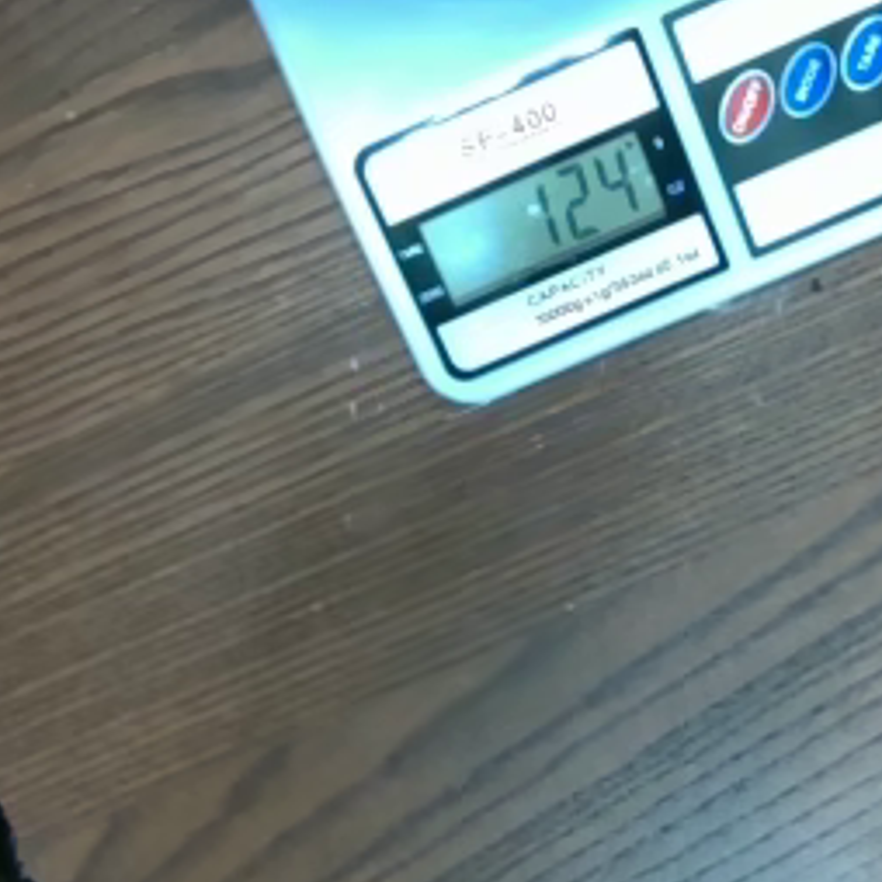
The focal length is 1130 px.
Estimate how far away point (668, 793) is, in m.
0.296
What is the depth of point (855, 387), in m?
0.278
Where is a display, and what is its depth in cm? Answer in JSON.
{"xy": [585, 199], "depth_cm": 25.2}
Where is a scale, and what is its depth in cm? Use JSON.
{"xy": [654, 46], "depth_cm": 24.4}
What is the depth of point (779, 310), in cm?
27.4
